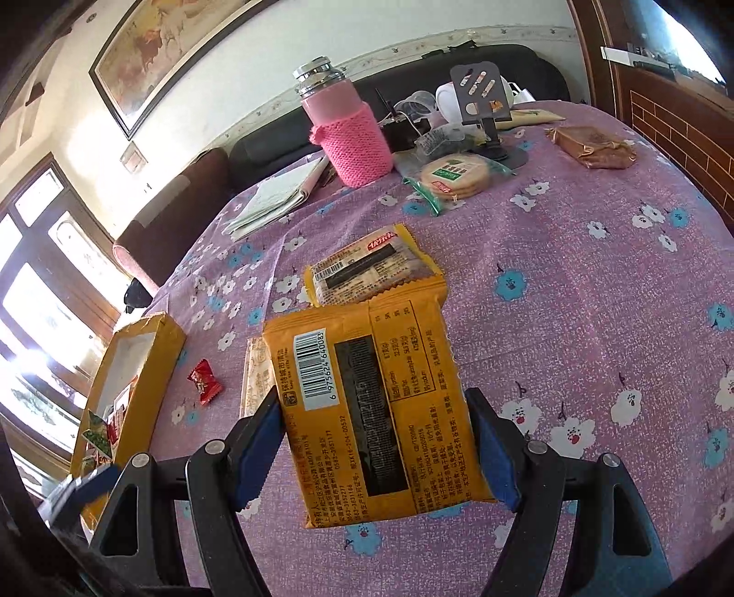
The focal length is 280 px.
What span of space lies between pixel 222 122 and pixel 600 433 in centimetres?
215.4

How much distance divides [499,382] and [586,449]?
64 millimetres

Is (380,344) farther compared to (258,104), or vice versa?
(258,104)

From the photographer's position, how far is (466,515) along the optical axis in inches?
4.24

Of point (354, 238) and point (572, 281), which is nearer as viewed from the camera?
point (572, 281)

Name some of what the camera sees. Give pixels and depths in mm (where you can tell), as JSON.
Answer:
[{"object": "yellow box", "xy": [133, 381]}, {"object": "orange snack packet", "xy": [380, 404], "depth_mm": 95}]

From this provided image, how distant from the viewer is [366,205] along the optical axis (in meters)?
0.302

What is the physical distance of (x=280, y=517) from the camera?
0.455ft

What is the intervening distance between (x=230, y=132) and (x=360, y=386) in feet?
6.746

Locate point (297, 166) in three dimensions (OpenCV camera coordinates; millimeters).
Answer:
(-171, -334, 551)

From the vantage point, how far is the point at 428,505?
0.271 feet

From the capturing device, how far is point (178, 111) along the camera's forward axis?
122.7cm

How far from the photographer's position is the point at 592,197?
0.592 ft

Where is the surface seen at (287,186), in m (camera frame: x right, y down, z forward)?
(-0.164, -0.244, 0.475)

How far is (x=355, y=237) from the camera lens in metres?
0.268

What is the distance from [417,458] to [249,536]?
0.486ft

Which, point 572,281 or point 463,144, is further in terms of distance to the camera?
point 463,144

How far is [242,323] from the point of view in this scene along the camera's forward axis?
27.2 centimetres
